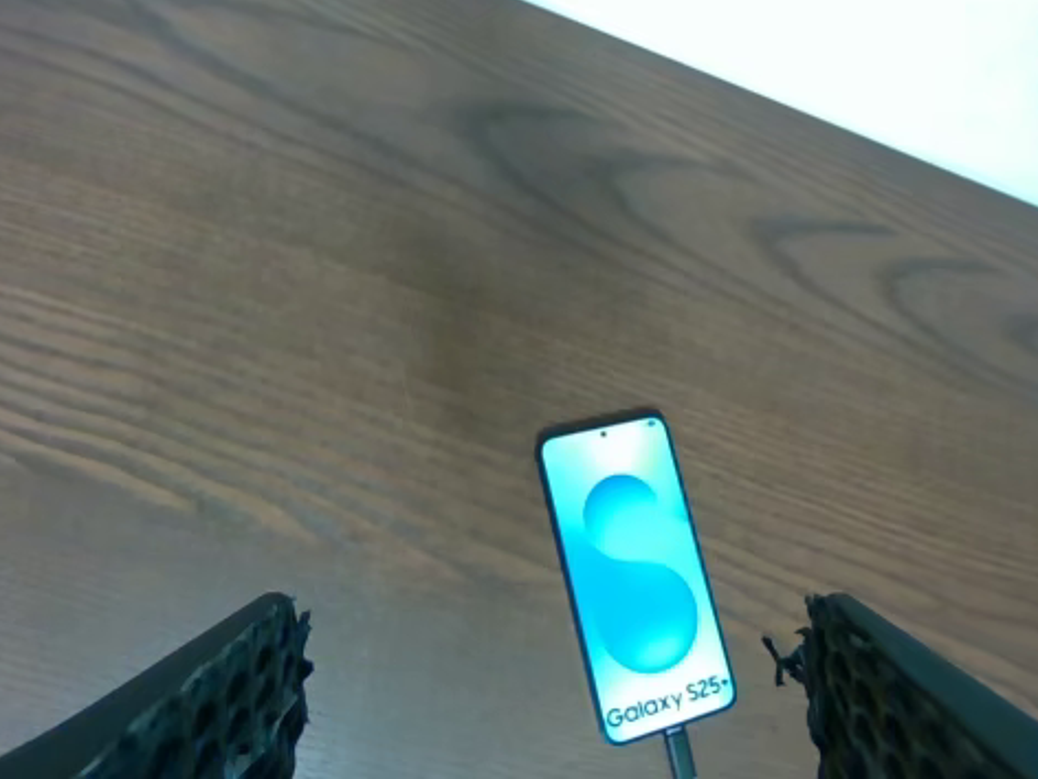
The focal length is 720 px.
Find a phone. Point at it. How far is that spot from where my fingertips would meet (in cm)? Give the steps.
Where the fingertips would meet: at (541, 636), depth: about 9.5 cm
Phone: at (614, 489), depth: about 37.8 cm
Ahead = object depth - fingertip depth = 37.8 - 9.5 = 28.3 cm
Right of the fingertips: about 3.6 cm
Down from the fingertips: about 2.2 cm
Distance = sqrt(ahead^2 + right^2 + down^2) = sqrt(28.3^2 + 3.6^2 + 2.2^2) = 28.6 cm
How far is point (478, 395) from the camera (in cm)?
38.2
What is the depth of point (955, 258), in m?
0.487
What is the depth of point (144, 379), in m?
0.343
